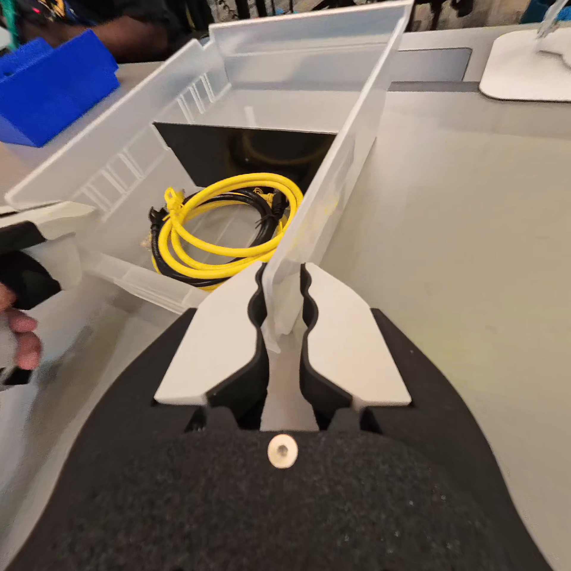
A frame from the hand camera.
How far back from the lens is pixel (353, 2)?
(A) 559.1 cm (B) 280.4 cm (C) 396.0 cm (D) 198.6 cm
D
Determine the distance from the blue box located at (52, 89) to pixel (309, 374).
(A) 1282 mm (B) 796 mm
B
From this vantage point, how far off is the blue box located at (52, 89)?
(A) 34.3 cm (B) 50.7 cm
B
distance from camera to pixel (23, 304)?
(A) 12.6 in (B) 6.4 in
B
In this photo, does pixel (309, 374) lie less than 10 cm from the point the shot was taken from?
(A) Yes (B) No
A
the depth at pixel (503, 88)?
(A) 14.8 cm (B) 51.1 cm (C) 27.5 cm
C
